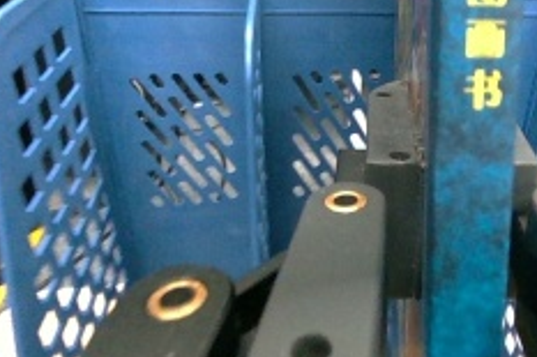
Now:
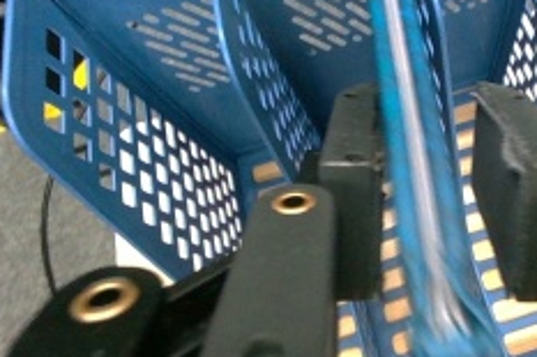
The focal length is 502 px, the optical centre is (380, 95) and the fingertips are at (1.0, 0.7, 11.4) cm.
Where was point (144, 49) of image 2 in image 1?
[131, 122]
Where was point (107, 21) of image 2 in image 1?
[112, 70]
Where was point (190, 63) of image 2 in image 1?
[169, 160]
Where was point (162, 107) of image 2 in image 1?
[118, 224]
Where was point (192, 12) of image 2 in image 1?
[199, 88]
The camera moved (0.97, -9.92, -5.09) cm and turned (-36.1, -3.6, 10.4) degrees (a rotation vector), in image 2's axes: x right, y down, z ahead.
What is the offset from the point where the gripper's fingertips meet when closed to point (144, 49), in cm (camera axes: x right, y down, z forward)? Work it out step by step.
Match in image 1: (131, 122)
Lens distortion: small
With the camera's turn undone = (131, 122) rotated by (36.1, 3.6, -10.4) degrees = (114, -171)
Shift in y = -171 - 49 = -220 px
Pixels from centre = -171 - 95 = -266 px
Depth = (focal length * move down - pixels from centre * move ahead) / shift = (502 * (-9.92) - (-266) * (-5.09)) / (-220) = (-4979.84 - 1353.94) / (-220) = -6333.78 / (-220) = 28.8 cm
Right of the camera: about -13.7 cm
Down from the camera: about -2.6 cm
Offset = (right, down, depth) - fingertips = (-13.7, -2.6, 28.8) - (1.0, 0.7, 11.4) = (-14.7, -3.3, 17.4) cm
Between the fingers? no
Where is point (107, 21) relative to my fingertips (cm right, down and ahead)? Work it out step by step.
Match in image 1: (112, 70)
Lens distortion: small
With the camera's turn undone = (112, 70) rotated by (36.1, 3.6, -10.4) degrees = (62, -235)
Shift in y = -235 - 21 = -256 px
Pixels from centre = -235 - 95 = -330 px
Depth = (focal length * move down - pixels from centre * move ahead) / shift = (502 * (-9.92) - (-330) * (-5.09)) / (-256) = (-4979.84 - 1679.7) / (-256) = -6659.54 / (-256) = 26.0 cm
Right of the camera: about -14.3 cm
Down from the camera: about -3.8 cm
Offset = (right, down, depth) - fingertips = (-14.3, -3.8, 26.0) - (1.0, 0.7, 11.4) = (-15.3, -4.5, 14.6) cm
Between the fingers? no
